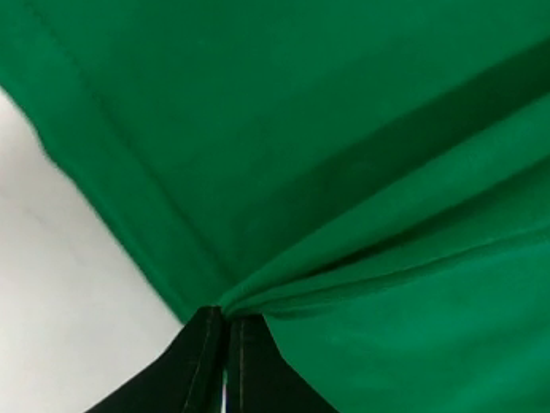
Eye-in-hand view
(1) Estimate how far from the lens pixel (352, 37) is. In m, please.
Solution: approximately 0.149 metres
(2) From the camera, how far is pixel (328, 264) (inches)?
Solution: approximately 6.8 inches
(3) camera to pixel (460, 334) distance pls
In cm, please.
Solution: approximately 17.5 centimetres
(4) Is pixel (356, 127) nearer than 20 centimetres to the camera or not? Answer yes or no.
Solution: yes
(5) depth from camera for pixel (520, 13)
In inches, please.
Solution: approximately 5.4 inches
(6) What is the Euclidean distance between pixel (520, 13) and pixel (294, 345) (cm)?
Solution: approximately 10.4 centimetres
